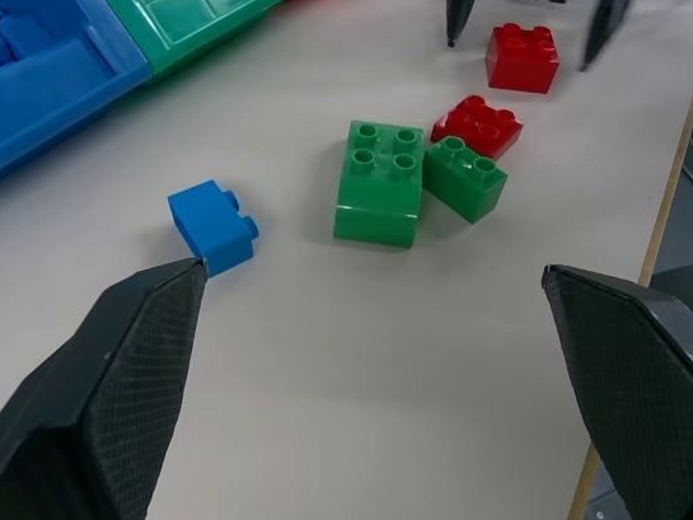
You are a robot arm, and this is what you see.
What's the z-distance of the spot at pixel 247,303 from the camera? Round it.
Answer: 7 inches.
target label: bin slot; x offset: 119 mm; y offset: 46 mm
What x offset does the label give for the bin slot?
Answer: 119 mm
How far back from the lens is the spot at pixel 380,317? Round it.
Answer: 7 inches.
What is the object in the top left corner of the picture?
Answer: It is a blue plastic tray or bin.
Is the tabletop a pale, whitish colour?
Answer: Yes, it is.
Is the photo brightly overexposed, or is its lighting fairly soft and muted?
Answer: Fairly soft and muted
